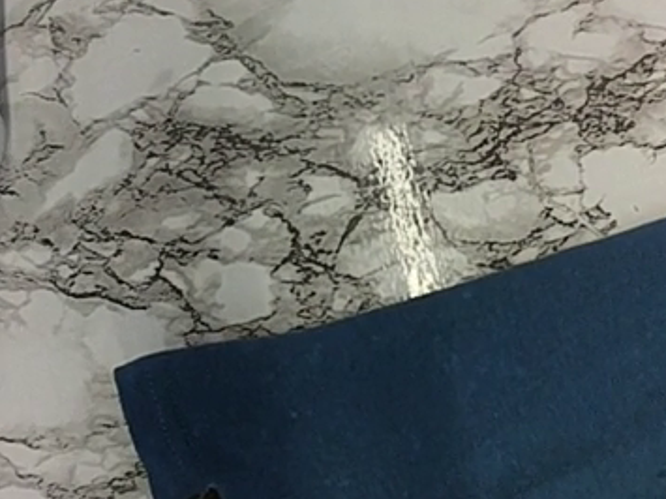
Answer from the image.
**The surface at (239, 406) vs the surface at (378, 10), which is nearer the lens?**
The surface at (239, 406)

**How far is the surface at (85, 301) from the surface at (394, 272)?**
0.110 m

**Check: the surface at (6, 379) nearer than 0.1 m to camera? True or false?**
False

